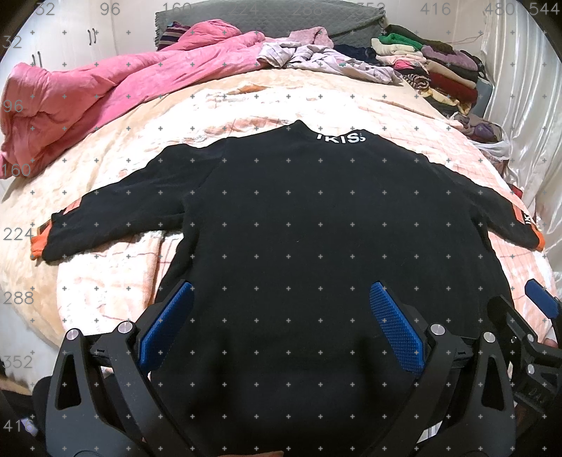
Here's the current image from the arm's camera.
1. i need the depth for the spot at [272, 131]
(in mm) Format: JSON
{"estimate_mm": 332}
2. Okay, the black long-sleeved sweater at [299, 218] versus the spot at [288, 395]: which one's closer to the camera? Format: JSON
{"estimate": "spot at [288, 395]"}
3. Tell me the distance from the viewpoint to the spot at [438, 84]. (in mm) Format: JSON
{"estimate_mm": 1091}
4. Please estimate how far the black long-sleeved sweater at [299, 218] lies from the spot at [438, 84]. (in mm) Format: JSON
{"estimate_mm": 1847}
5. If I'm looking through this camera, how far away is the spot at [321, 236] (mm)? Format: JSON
{"estimate_mm": 210}
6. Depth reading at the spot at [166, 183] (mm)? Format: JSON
{"estimate_mm": 249}
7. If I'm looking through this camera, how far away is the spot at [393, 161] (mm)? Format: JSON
{"estimate_mm": 304}
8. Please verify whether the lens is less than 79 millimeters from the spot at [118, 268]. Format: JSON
{"estimate": false}
